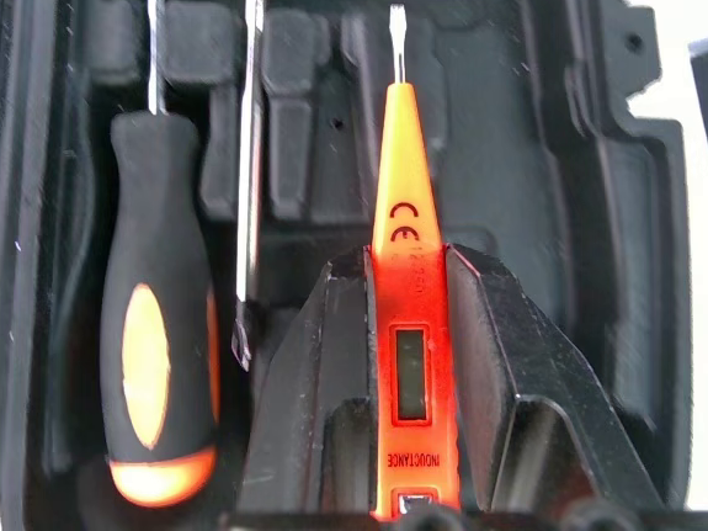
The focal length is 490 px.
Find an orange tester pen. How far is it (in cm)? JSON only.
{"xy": [402, 298], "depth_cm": 9.3}
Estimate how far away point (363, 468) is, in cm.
6.2
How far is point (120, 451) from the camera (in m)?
0.097
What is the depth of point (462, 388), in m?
0.083
